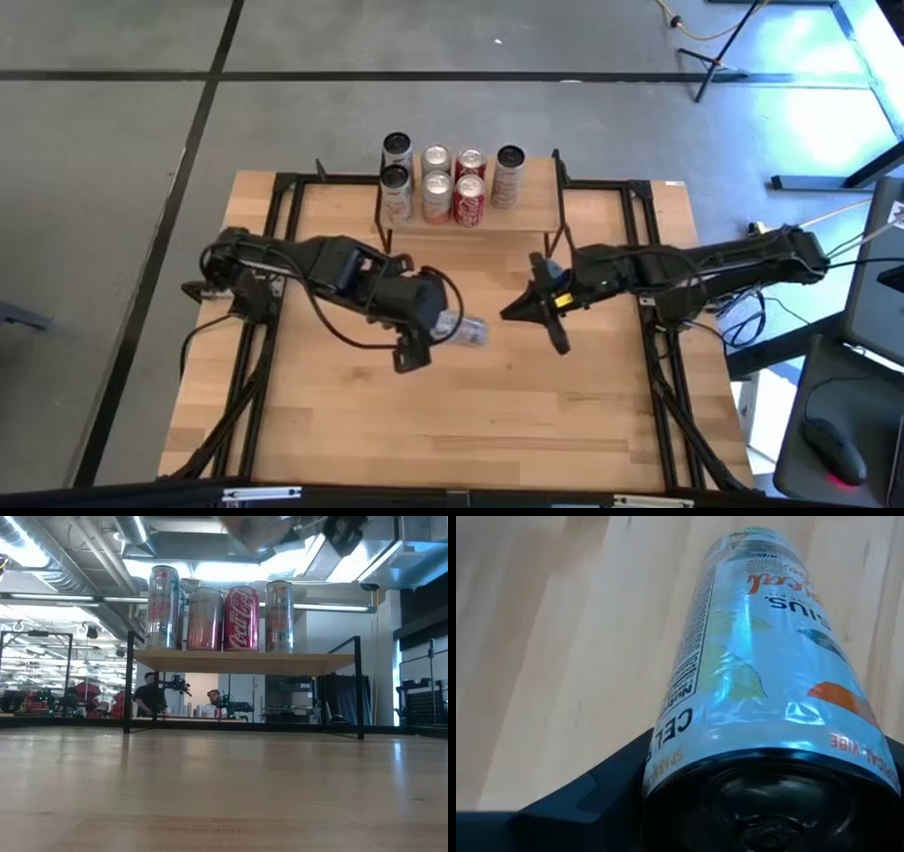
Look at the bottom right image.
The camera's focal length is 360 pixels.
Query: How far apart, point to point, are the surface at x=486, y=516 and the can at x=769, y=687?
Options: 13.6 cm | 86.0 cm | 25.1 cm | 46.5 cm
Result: 46.5 cm
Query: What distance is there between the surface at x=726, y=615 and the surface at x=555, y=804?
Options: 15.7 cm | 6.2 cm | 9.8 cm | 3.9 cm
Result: 6.2 cm
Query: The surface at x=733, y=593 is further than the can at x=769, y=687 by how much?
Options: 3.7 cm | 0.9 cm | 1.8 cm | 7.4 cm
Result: 3.7 cm
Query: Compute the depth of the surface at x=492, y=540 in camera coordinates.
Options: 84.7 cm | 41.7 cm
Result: 41.7 cm
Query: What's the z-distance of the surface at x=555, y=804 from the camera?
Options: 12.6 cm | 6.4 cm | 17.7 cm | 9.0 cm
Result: 6.4 cm
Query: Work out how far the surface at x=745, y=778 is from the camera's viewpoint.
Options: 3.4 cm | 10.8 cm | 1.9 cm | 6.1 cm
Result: 6.1 cm
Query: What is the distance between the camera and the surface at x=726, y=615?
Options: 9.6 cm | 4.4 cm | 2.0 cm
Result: 9.6 cm
